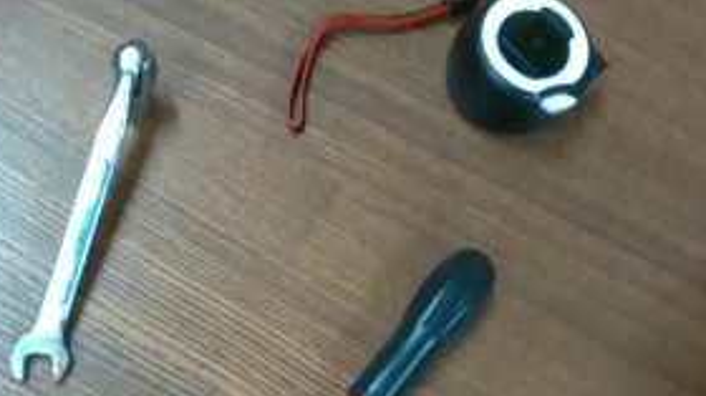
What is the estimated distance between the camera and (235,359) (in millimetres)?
301

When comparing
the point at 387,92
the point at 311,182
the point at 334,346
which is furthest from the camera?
the point at 387,92

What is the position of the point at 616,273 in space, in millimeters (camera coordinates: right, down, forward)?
(108, 32, 348)

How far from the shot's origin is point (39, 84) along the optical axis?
0.319 metres

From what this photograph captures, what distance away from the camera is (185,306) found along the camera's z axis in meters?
0.303

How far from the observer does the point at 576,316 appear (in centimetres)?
33.7

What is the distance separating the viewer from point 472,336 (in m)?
0.325

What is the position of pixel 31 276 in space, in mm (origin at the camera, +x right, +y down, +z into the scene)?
(-119, 29, 294)

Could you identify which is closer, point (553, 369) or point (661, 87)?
point (553, 369)

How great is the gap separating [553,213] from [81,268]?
0.193m

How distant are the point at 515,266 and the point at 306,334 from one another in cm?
9.2

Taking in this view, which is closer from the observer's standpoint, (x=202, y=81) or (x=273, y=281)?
(x=273, y=281)

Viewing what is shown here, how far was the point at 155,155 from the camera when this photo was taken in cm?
32.0

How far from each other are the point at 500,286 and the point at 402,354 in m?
0.057

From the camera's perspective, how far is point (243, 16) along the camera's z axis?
1.146 feet

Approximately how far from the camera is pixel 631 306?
13.56 inches

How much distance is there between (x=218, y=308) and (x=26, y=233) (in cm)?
7.7

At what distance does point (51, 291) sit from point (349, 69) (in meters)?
0.153

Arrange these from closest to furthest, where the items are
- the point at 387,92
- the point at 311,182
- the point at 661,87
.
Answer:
the point at 311,182, the point at 387,92, the point at 661,87

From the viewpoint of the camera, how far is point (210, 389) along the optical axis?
0.295 m

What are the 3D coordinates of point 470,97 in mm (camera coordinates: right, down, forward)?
(47, -41, 345)

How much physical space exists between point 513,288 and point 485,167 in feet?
0.172
